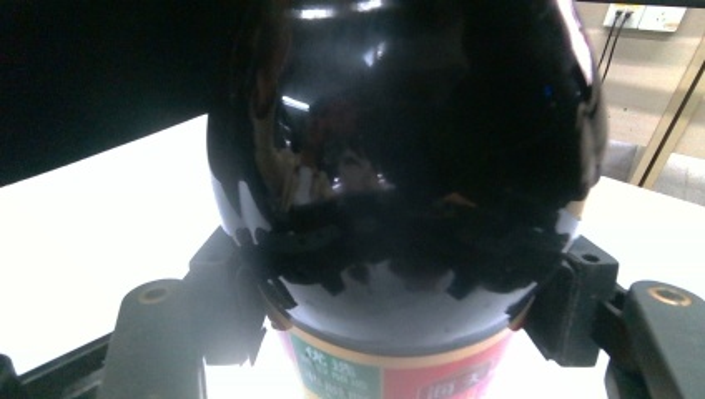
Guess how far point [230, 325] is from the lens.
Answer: 7.6 cm
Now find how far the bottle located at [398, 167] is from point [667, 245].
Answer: 32.1 cm
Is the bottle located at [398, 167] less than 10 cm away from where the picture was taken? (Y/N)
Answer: Y
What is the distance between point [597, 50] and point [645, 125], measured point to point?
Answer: 28.9 cm
